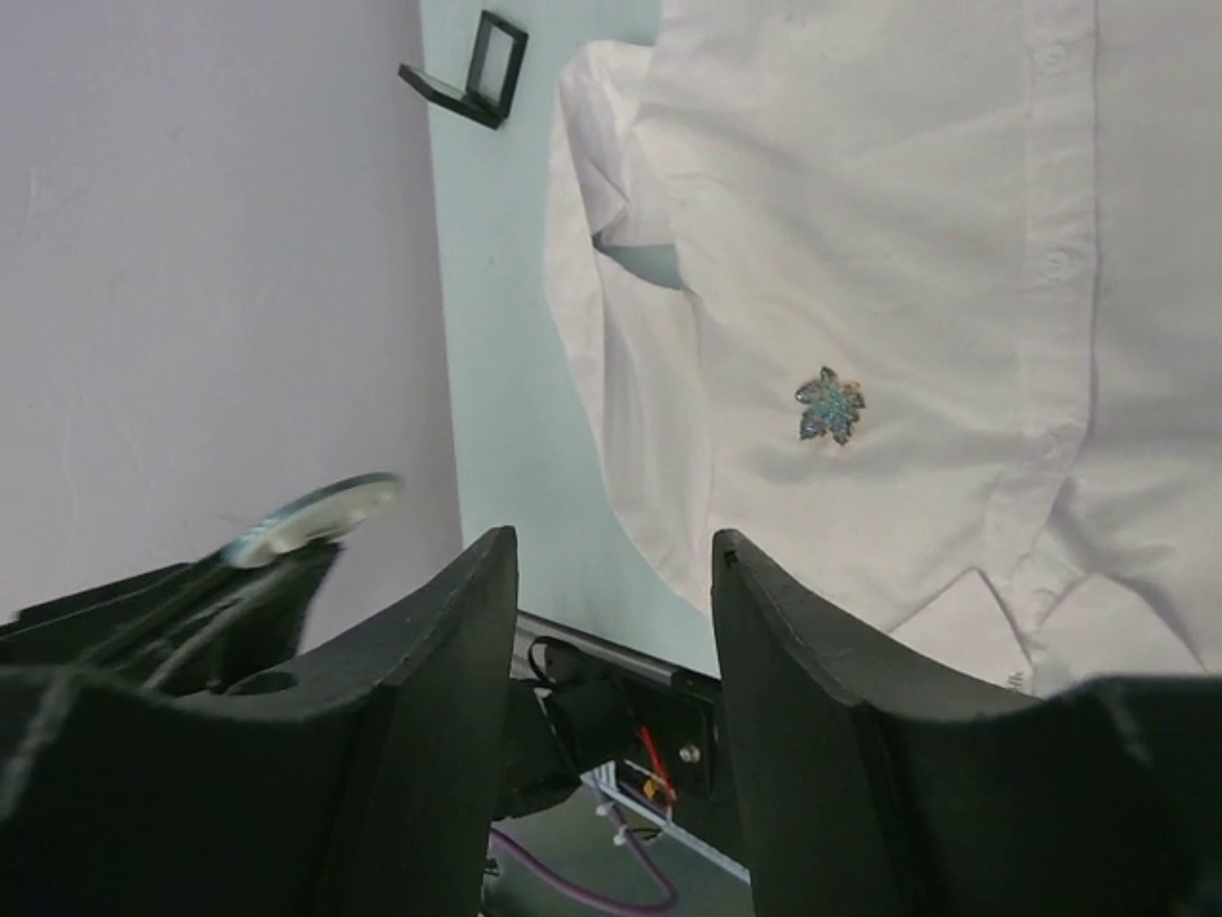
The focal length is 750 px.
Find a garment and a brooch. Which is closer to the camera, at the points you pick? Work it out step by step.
Garment: at (944, 201), depth ≈ 34.4 cm
Brooch: at (833, 400), depth ≈ 40.1 cm
Comparison: 34.4 < 40.1
Closer: garment
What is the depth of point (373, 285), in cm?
75.5
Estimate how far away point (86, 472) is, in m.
0.615
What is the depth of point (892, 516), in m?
0.382
